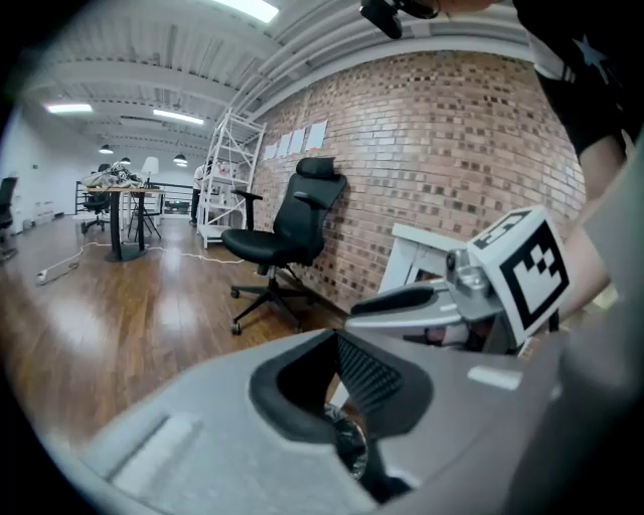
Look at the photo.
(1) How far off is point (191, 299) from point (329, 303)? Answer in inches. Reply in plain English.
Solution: Close to 39.9 inches.
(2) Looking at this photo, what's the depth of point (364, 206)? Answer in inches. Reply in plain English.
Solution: Maybe 37.3 inches.
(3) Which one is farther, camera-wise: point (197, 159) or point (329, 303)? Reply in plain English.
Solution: It's point (197, 159).
